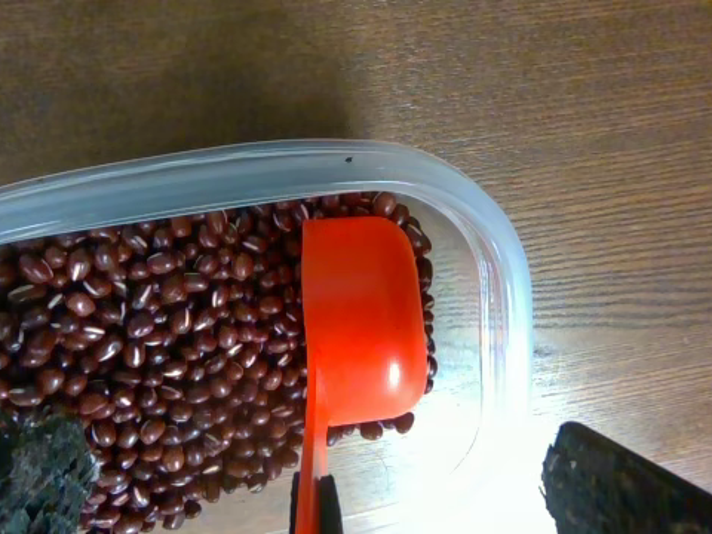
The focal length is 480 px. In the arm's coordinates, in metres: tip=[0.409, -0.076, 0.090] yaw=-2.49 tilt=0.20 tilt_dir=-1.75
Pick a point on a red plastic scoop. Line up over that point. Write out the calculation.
Red plastic scoop: at (359, 267)
Where the gripper would land: (299, 335)
Gap right in the image ≈ 0.015 m
Gap up in the image ≈ 0.024 m
Image right, in the arm's axes = (cos(yaw), sin(yaw)) = (cos(-2.49), sin(-2.49)) = (-0.795, -0.606)
Image up, in the arm's axes = (-sin(yaw), cos(yaw)) = (0.606, -0.795)
Move = gap right * image right + gap up * image up = 0.015 * (-0.795, -0.606) + 0.024 * (0.606, -0.795) = (0.003, -0.028) m
New position = tip + move = (0.409, -0.076) + (0.003, -0.028) = (0.412, -0.104) m
Distance to move = sqrt(0.003^2 + (-0.028)^2) = 0.028 m
Lined up already (within 0.02 m)? 0.028 >= 0.02, so no
